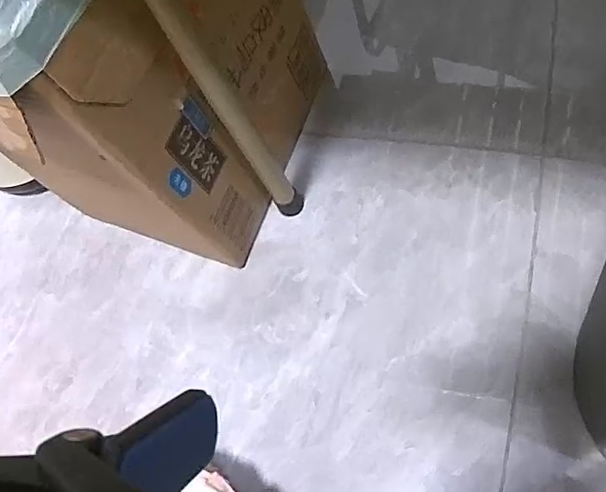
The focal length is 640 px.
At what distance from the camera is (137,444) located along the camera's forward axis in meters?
0.11

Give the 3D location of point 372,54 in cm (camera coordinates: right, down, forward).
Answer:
(6.5, -19.0, 61.5)

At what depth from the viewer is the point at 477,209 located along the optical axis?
527 millimetres

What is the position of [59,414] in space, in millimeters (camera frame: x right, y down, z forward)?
(-241, 160, 577)

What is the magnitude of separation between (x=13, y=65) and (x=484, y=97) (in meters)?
0.42

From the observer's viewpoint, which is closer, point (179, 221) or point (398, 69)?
point (179, 221)

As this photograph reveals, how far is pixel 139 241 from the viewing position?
2.016 feet

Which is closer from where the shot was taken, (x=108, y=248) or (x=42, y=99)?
(x=42, y=99)

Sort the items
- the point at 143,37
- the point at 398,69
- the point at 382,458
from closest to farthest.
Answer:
the point at 143,37
the point at 382,458
the point at 398,69

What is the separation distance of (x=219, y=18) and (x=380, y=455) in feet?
1.14

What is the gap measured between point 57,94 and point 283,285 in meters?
0.29

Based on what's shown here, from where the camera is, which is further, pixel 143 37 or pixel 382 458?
pixel 382 458

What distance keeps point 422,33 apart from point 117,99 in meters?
0.36

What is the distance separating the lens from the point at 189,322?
0.57 meters

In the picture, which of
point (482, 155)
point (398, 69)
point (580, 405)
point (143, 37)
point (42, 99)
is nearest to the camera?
point (42, 99)

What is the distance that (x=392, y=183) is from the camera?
0.56 m

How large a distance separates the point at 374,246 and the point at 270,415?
0.548ft

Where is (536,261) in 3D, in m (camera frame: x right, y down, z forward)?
(0.189, 0.013, 0.497)

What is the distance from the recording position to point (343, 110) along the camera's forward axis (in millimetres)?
600

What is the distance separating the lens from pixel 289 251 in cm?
56.4

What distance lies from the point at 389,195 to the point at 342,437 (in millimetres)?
211

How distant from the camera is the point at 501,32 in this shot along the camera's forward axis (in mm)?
583

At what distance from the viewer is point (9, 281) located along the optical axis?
0.65m
